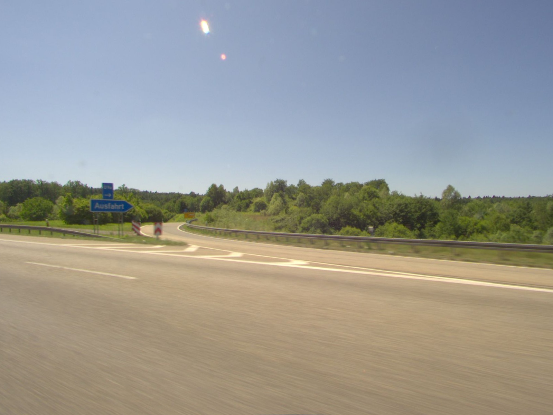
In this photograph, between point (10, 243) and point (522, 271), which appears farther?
point (10, 243)

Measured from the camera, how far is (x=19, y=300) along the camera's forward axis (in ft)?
20.5

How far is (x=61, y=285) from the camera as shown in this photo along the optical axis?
24.7 ft

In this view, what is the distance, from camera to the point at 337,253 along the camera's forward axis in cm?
1623

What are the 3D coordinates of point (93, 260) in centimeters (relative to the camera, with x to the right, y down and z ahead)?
(-624, 173, 1188)

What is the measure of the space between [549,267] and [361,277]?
890cm

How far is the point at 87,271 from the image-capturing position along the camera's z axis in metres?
9.32

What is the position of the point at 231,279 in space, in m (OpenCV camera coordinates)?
(-1.07, 1.65, 8.14)

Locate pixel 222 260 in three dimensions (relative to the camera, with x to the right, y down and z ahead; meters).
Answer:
(-1.86, 1.75, 11.76)

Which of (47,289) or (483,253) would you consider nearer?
(47,289)

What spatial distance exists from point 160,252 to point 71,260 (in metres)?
3.16

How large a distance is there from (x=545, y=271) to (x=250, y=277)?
990 cm

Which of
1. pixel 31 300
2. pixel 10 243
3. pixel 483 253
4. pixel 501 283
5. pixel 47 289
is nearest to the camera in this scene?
pixel 31 300

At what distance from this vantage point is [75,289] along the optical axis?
7.17m

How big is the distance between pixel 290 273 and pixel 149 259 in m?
5.68

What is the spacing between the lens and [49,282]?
7.96 metres

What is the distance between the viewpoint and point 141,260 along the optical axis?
11.6m

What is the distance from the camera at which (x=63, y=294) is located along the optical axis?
21.8 feet

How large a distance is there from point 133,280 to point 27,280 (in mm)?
2537

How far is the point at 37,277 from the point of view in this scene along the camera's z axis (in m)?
8.56

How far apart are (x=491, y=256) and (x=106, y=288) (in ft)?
49.5

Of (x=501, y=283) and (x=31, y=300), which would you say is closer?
(x=31, y=300)

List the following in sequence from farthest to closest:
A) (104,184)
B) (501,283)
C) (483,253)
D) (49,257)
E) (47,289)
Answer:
(104,184) → (483,253) → (49,257) → (501,283) → (47,289)
